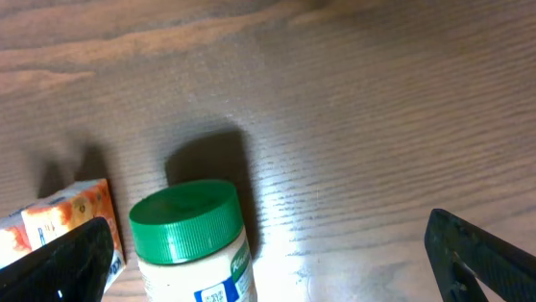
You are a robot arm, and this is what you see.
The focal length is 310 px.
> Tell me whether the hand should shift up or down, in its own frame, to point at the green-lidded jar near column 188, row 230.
down
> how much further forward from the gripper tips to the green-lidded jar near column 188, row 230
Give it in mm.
50 mm
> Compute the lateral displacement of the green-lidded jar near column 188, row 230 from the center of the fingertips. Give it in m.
0.038 m left
